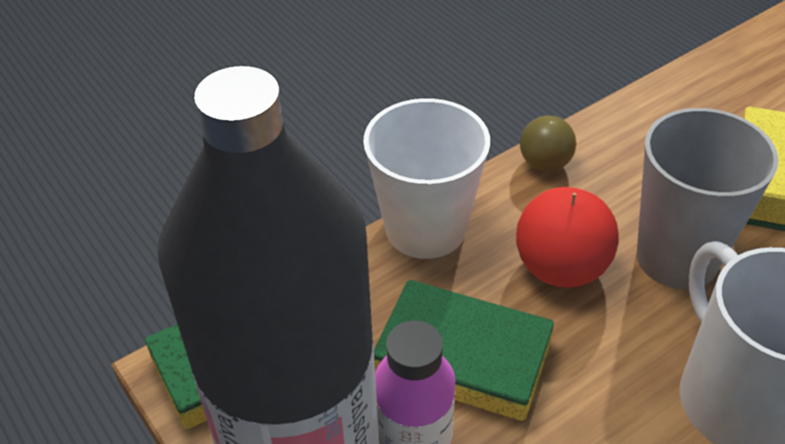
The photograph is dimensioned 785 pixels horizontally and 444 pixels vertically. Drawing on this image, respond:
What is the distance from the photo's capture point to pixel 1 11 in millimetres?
2191

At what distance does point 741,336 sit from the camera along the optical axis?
51.6 cm

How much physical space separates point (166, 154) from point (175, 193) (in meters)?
0.12

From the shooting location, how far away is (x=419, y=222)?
2.150 ft

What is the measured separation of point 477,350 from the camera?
607mm

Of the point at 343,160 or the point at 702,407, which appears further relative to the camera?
the point at 343,160

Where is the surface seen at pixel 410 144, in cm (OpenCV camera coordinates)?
(1.3, -5.7, 69.6)

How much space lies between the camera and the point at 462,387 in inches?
23.46

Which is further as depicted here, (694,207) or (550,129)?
(550,129)

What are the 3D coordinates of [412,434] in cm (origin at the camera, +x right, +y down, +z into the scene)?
(1.1, 11.9, 52.5)

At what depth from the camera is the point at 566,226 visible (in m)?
0.63

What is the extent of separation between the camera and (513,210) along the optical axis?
72.5cm

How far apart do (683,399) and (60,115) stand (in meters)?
1.62

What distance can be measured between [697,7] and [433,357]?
6.153 ft

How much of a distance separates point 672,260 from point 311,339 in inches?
13.62

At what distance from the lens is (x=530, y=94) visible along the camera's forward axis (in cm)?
195.0

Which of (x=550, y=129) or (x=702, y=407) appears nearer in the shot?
(x=702, y=407)
